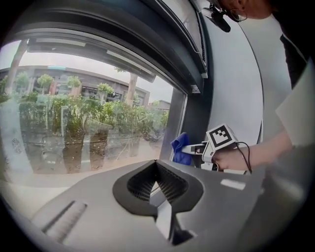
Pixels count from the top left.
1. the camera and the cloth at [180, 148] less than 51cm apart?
yes
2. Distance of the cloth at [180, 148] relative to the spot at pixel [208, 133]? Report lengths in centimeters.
around 13.1cm
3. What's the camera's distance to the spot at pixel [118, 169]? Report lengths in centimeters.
around 7.3cm
